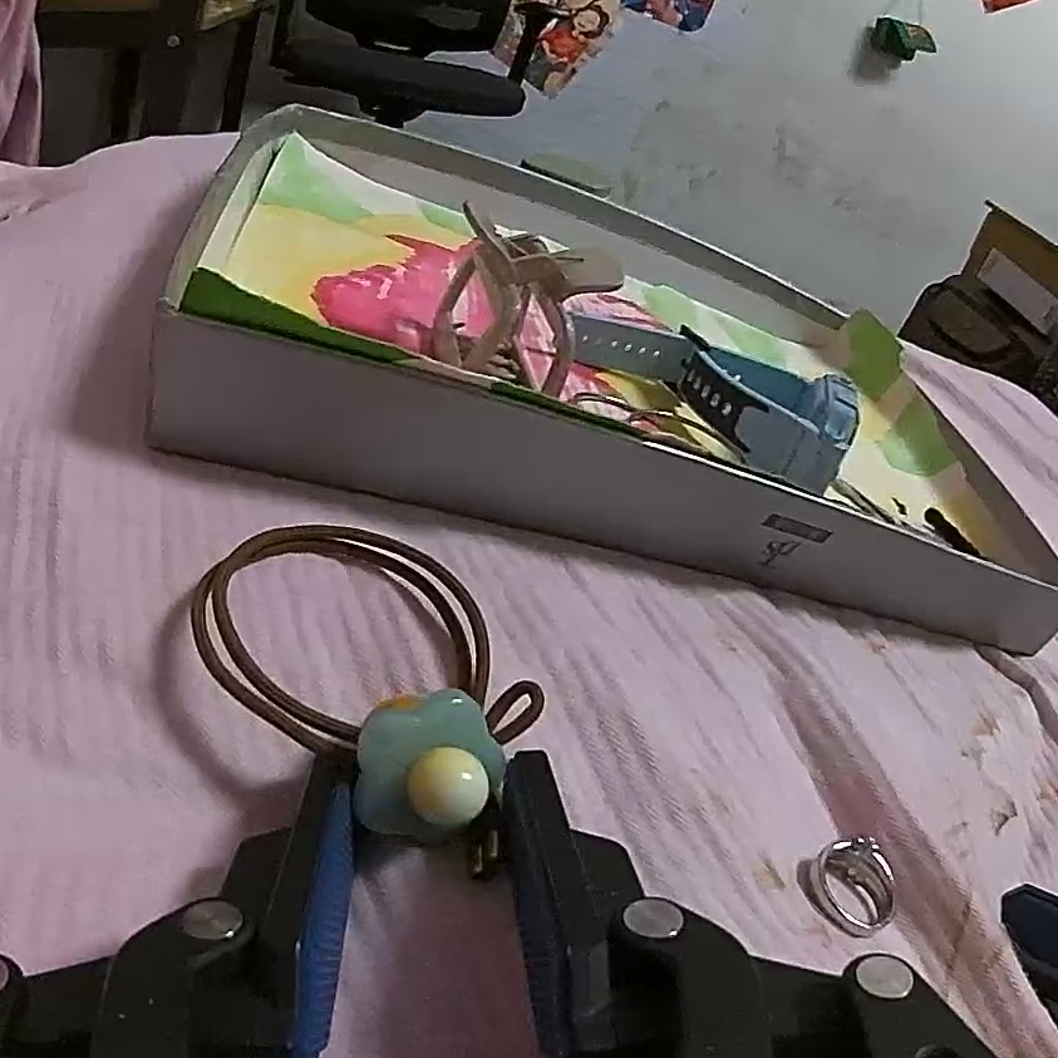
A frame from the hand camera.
[request] For my lab report, what is the width of the teal flower charm in centimeters?
[reply] 2 cm.
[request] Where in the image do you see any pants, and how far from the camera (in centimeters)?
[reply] I can't tell, because I don't see any pants.
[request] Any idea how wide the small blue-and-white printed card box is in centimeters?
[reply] I don't see any small blue-and-white printed card box in this image.
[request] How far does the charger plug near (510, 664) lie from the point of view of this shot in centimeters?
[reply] I don't see the charger plug anywhere in the frame.
[request] Does this frame include the grey box? Write 1 for yes and 0 for no.
[reply] 1
